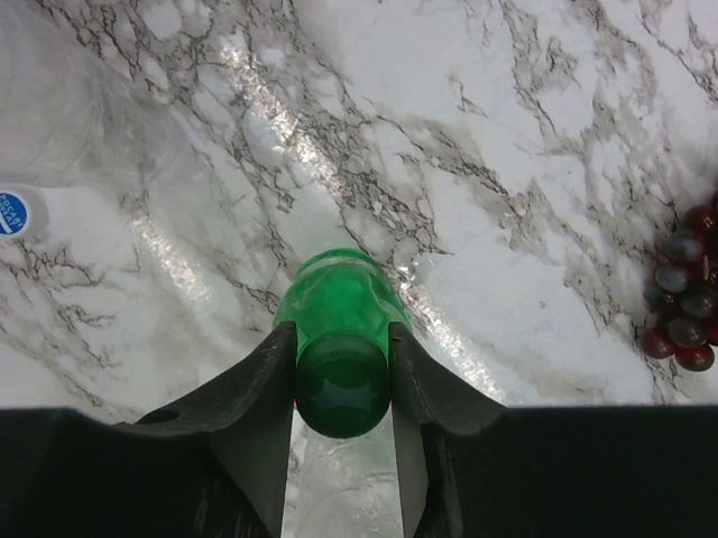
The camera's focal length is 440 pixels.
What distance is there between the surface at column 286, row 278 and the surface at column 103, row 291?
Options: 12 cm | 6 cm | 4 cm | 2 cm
12 cm
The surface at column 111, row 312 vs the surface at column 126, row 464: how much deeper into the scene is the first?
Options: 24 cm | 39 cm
24 cm
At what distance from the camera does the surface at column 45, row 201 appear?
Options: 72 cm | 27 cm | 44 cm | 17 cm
27 cm
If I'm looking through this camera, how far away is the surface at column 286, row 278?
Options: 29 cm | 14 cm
29 cm
